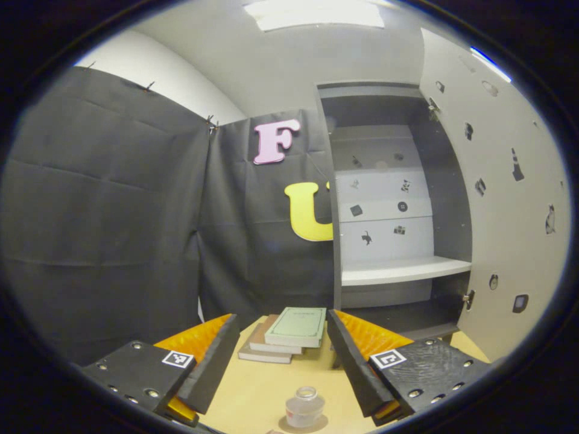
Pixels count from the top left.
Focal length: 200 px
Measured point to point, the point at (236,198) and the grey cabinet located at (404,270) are 91 centimetres apart.
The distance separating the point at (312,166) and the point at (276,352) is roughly 96 centimetres.
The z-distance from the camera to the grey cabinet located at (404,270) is 44 centimetres.
